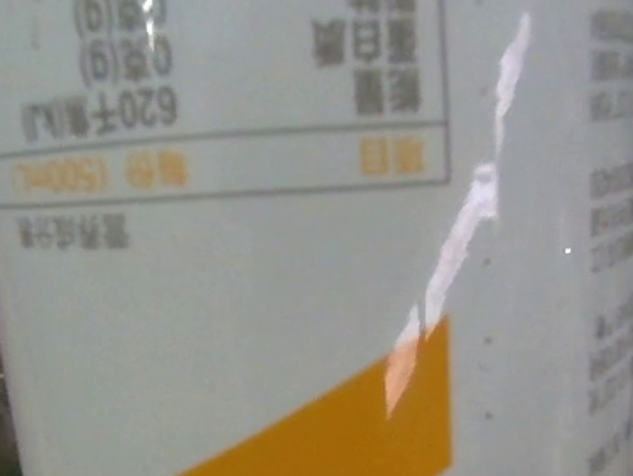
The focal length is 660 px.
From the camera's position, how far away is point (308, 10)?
0.045 m

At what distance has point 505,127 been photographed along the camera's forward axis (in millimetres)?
48

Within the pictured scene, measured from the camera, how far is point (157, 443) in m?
0.050

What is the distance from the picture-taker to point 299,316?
47 millimetres

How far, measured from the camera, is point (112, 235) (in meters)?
0.049

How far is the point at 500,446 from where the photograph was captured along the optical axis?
4.9cm

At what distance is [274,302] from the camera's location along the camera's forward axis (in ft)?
0.154

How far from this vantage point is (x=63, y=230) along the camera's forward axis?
0.167 feet

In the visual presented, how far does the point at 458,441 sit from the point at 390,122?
24 mm

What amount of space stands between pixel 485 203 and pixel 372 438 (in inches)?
0.75

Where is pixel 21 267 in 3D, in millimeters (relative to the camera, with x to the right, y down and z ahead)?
(-24, 2, 54)

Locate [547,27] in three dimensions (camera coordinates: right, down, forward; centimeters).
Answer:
(1.7, -1.5, 4.9)

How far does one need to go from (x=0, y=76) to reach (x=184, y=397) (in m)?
0.029

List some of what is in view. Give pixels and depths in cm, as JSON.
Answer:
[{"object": "white plastic bottle", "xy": [294, 313], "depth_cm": 4.7}]
